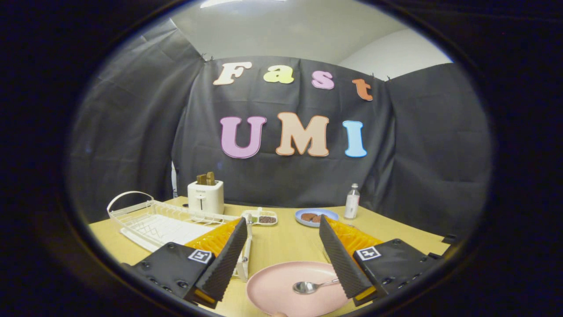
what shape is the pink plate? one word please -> round
Okay, the toaster at (206, 197) versus the point at (283, 80): which one's closer to the camera? -> The toaster at (206, 197).
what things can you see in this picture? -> there's a white toaster with bread, a white rack, a pink plate with a spoon, a blue plate with food, a small bottle, a small dish, colorful letters on a dark curtain and two gripper fingers.
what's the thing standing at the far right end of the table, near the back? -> it's a small bottle with a pale label.
How far is the point at (250, 132) to the toaster at (206, 197)? -> 57.6 centimetres.
